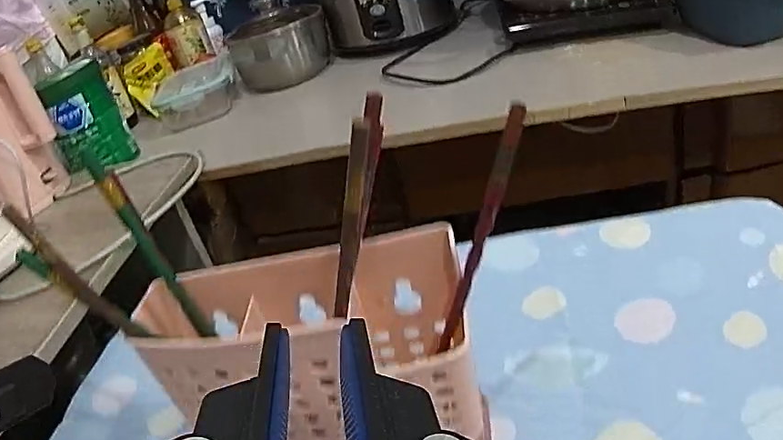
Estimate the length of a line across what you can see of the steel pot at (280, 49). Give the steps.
Real size ≈ 17.3 cm
Opposite edges: (235, 67), (326, 31)
Size in pixels = √((326 - 235)² + (67 - 31)²) = 98 px
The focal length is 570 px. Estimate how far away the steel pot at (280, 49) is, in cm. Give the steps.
Depth = focal length · real size / size in pixels = 570 · 17.3 / 98 = 100.6 cm
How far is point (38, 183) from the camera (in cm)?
77.6
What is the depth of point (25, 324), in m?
0.519
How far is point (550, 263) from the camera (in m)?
0.448
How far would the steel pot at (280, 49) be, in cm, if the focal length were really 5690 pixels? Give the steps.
Depth = focal length · real size / size in pixels = 5690 · 17.3 / 98 = 1004.5 cm
